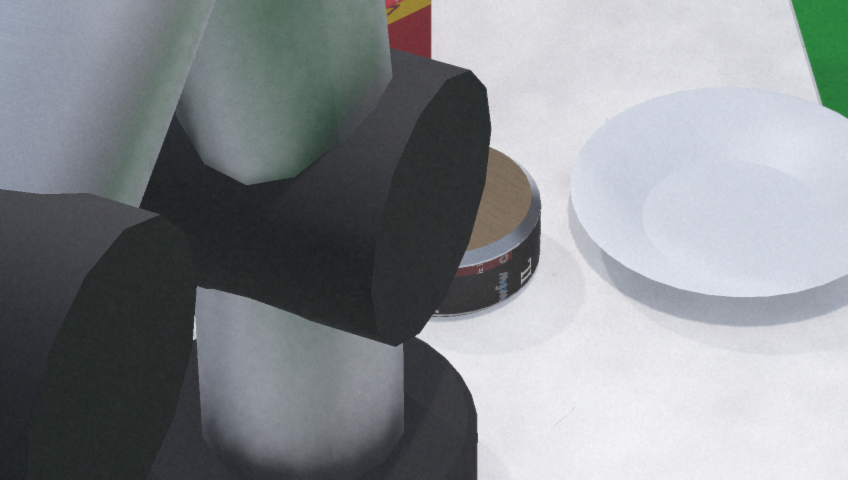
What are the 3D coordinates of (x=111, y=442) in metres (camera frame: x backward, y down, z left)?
(-1.090, 0.060, 0.093)

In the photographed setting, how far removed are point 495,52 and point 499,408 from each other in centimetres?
23.9

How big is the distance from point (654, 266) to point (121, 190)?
0.482m

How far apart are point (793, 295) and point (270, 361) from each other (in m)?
0.279

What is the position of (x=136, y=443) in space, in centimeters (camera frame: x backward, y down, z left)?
(-110.8, 6.1, 8.7)

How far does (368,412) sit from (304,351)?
0.048 m

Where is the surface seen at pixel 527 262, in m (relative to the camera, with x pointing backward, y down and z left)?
(-1.541, 0.009, -0.043)

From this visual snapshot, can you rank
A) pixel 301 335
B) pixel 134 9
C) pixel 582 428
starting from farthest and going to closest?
pixel 582 428 > pixel 301 335 > pixel 134 9

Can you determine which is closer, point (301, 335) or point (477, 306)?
point (301, 335)

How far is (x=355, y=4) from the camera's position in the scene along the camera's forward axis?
1262 mm

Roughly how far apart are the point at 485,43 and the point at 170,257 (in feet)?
1.991

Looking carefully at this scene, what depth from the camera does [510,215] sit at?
1534mm

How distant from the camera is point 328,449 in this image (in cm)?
139.9

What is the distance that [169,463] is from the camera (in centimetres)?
142.1

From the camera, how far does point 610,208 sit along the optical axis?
1.573 meters

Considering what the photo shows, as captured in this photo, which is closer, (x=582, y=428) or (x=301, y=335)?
(x=301, y=335)

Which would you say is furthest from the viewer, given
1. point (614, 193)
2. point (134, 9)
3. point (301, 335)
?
point (614, 193)

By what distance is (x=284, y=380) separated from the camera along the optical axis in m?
1.374

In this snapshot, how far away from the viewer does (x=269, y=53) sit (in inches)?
49.52

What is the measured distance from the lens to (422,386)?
1.454m

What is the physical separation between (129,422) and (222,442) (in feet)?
1.032

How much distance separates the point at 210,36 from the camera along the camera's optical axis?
49.55 inches

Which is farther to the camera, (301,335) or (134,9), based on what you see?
(301,335)
